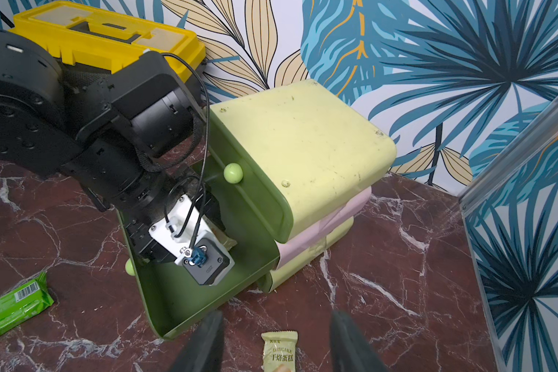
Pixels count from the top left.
Query: Given the gripper's current pointing direction, how far ahead of the fingertips is the bright green packet at pixel [25, 300]?
Result: ~16.6 cm
Query: Which way, and how far, should the hand shift sideways to be centered on the bright green packet at pixel [25, 300]?
Result: left by 33.9 cm
